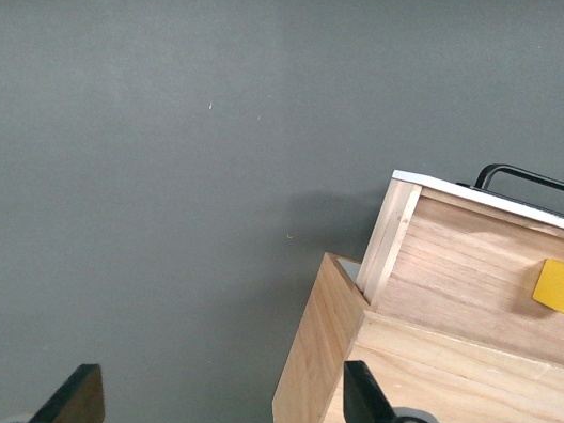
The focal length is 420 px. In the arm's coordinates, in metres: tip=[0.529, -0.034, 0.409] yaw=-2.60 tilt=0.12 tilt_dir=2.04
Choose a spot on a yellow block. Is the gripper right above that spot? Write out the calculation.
Yellow block: at (562, 287)
Spot straight below the gripper: (246, 214)
Error right in the picture ~ 0.326 m
Error up in the picture ~ -0.053 m
Picture right, in the arm's axes = (cos(yaw), sin(yaw)) = (cos(-2.60), sin(-2.60)) = (-0.857, -0.516)
Picture up, in the arm's axes = (-sin(yaw), cos(yaw)) = (0.516, -0.857)
Move = error right * picture right + error up * picture up = 0.326 * (-0.857, -0.516) + (-0.053) * (0.516, -0.857) = (-0.307, -0.123) m
New position = tip + move = (0.529, -0.034) + (-0.307, -0.123) = (0.222, -0.157) m
Distance to move = sqrt((-0.307)**2 + (-0.123)**2) = 0.331 m
Lined up (within 0.02 m)? 0.331 >= 0.02, so no
